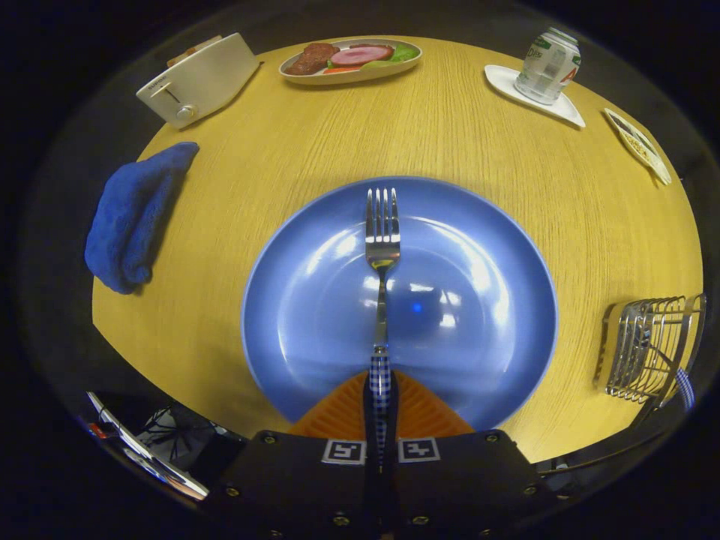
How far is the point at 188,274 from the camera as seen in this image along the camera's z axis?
0.679 feet

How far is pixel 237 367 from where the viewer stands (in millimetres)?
182

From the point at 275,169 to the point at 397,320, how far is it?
7.40 inches

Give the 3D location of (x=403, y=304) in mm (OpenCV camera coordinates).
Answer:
(29, 27, 162)

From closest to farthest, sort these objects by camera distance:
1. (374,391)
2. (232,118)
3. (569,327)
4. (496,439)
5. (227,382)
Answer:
1. (496,439)
2. (374,391)
3. (569,327)
4. (227,382)
5. (232,118)

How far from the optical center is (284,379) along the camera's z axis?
5.92 inches

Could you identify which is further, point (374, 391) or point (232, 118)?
point (232, 118)

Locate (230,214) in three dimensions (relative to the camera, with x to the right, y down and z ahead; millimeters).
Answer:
(-124, -61, 207)

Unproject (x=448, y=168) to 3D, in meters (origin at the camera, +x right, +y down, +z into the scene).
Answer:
(0.071, -0.099, 0.180)

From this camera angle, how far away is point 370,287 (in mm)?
166

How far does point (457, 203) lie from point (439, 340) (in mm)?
108

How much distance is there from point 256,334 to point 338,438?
0.326 feet

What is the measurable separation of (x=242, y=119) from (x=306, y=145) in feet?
0.47

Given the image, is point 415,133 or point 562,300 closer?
point 562,300

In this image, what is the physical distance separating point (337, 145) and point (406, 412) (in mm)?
236

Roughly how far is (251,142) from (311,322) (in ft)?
0.76

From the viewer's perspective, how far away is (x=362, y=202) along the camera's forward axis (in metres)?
0.16

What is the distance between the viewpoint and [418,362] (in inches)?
6.07

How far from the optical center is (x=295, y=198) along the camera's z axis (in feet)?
0.64

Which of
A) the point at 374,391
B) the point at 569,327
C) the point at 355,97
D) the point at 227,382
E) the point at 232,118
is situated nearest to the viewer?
the point at 374,391

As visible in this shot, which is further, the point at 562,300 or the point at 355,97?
the point at 355,97

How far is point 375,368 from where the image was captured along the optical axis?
4.96 inches

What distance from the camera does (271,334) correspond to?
15.6 centimetres
